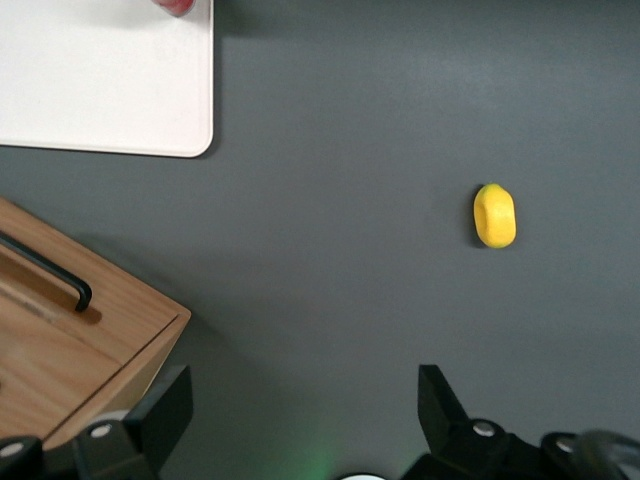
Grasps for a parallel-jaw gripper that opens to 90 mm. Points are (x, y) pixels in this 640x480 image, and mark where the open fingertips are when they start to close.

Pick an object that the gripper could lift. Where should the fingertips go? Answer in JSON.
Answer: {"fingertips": [[461, 215], [520, 216]]}

